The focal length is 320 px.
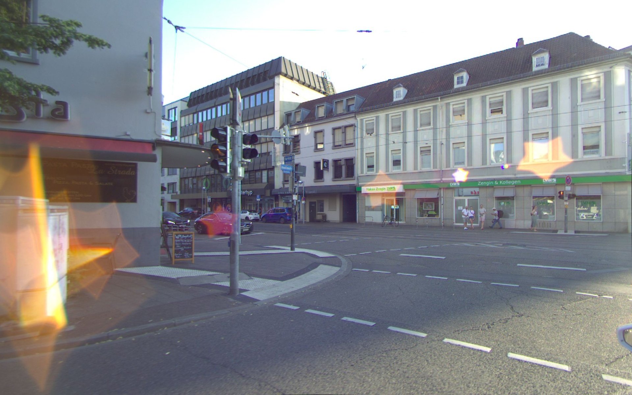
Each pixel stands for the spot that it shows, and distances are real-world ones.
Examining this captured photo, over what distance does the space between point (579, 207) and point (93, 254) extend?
92.7 feet

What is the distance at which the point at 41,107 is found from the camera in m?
7.46

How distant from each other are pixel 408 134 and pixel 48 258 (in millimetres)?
29693

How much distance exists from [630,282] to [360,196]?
90.3 feet

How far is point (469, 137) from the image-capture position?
2741 cm

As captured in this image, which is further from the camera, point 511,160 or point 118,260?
point 511,160

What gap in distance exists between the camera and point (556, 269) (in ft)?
25.7

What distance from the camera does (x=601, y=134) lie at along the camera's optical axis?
22263mm

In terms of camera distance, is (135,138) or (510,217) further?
(510,217)

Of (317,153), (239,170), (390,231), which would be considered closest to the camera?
(239,170)

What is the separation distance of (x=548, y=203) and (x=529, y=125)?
19.2 feet

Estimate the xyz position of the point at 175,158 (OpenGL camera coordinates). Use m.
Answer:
(-5.22, 1.44, -11.84)

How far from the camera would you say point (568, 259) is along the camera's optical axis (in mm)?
9044

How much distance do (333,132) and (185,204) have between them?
3350 cm

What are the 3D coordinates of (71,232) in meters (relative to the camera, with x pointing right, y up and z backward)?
(-5.86, -0.75, -7.70)

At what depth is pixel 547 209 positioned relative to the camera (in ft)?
79.0

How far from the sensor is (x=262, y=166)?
140 ft

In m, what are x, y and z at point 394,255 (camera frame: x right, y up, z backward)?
(2.42, -1.72, -10.34)

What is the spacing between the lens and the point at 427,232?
17.9m

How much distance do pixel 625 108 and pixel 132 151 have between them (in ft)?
97.1

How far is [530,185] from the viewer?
2456 centimetres

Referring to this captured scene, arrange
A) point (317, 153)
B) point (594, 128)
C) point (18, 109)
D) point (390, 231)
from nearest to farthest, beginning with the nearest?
point (18, 109) → point (390, 231) → point (594, 128) → point (317, 153)
